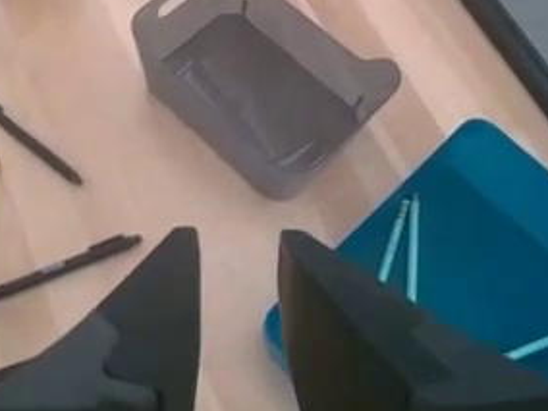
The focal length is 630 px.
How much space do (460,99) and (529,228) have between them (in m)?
0.134

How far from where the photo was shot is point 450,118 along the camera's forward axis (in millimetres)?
604

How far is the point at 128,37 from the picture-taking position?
0.582m

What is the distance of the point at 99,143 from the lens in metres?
0.539

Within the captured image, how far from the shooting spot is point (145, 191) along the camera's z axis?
0.530 metres

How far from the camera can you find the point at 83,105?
0.550 m

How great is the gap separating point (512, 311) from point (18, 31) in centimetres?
50.2

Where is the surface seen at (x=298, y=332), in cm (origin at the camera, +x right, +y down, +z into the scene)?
(0.3, 1.9, 9.7)

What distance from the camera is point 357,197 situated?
1.839ft

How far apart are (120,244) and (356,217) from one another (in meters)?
0.201

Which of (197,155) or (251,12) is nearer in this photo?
(197,155)

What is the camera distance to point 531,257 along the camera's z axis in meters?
0.563

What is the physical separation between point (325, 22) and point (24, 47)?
0.295 m

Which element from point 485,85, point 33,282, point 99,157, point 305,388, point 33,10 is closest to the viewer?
point 305,388

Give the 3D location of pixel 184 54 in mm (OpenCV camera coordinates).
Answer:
(-86, -144, 586)

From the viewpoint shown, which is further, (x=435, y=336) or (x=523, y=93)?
(x=523, y=93)

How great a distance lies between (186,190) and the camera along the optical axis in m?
0.536

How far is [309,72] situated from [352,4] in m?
0.097

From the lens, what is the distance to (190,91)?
50.4cm

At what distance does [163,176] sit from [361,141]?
18.3cm

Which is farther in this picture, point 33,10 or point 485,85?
point 485,85

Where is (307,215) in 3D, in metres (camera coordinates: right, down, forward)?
(0.026, 0.007, 0.546)

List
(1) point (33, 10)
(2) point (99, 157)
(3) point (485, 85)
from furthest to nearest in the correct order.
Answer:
(3) point (485, 85), (1) point (33, 10), (2) point (99, 157)
